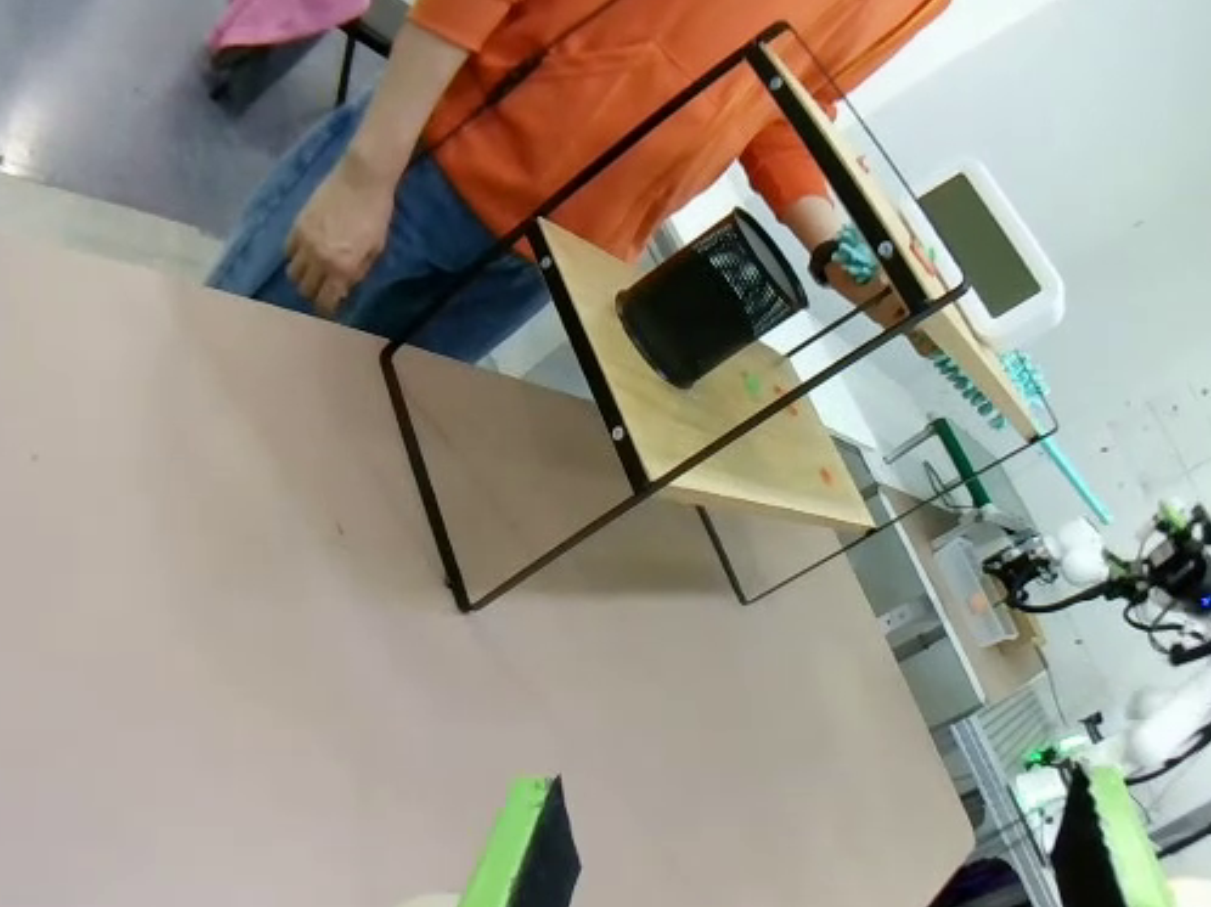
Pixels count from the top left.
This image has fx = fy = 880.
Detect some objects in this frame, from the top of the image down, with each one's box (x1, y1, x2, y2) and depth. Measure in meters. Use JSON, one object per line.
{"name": "wooden shelf with black frame", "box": [379, 24, 1055, 613], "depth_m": 0.655}
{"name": "white monitor", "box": [907, 160, 1065, 348], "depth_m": 0.579}
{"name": "black mesh pen holder", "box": [615, 209, 807, 389], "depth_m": 0.548}
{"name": "clear plastic bin", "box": [931, 530, 1019, 647], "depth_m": 2.233}

